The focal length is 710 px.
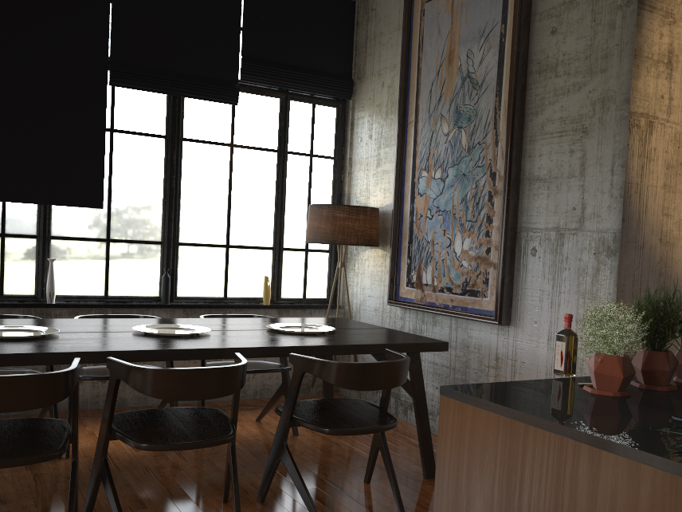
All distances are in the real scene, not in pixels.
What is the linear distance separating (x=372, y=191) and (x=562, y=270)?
281cm

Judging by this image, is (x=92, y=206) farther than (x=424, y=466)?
Yes

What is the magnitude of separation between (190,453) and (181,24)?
161 inches

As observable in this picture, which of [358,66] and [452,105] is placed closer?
[452,105]

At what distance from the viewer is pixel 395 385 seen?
4.24 metres

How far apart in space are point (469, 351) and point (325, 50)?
3713 millimetres

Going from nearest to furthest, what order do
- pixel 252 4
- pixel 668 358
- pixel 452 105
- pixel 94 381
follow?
1. pixel 668 358
2. pixel 452 105
3. pixel 94 381
4. pixel 252 4

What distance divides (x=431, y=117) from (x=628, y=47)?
2.11 m

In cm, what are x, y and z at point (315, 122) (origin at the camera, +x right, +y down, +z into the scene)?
(-28, -145, 779)

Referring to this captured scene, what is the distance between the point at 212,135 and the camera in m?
7.24

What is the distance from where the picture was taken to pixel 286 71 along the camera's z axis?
7463mm

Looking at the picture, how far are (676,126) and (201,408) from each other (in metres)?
3.74

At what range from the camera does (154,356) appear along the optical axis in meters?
4.09

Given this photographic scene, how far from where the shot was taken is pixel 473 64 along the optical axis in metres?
6.02

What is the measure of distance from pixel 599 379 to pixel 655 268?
10.4 ft

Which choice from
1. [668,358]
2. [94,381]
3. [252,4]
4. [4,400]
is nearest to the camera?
[668,358]

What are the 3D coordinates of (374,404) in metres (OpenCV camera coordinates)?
(0.22, 1.01, 4.75)

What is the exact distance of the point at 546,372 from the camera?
5.19m

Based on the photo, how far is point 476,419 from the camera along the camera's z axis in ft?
6.23

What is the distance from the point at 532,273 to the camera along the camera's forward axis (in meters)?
5.38

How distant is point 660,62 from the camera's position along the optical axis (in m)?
4.79

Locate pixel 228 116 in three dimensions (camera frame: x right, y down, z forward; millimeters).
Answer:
(-1151, -1418, 7315)
